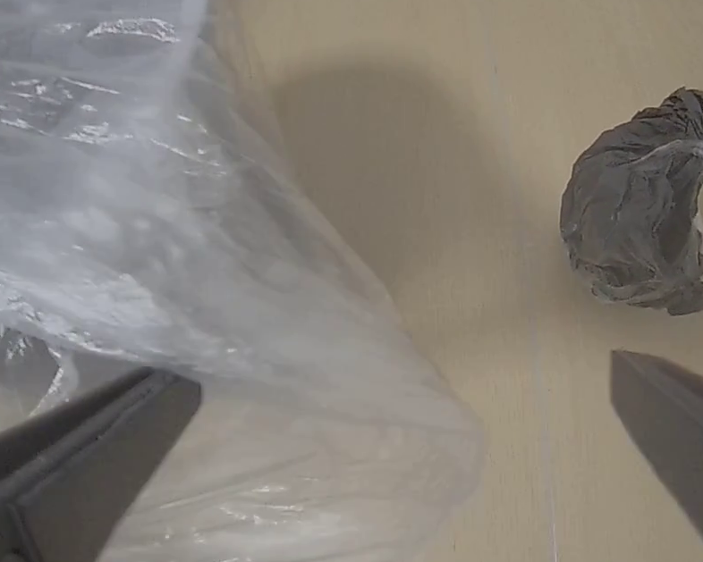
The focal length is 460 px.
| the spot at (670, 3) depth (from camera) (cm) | 35.1 |
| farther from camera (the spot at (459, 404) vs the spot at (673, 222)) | spot at (459, 404) |
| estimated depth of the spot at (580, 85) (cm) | 34.9 |
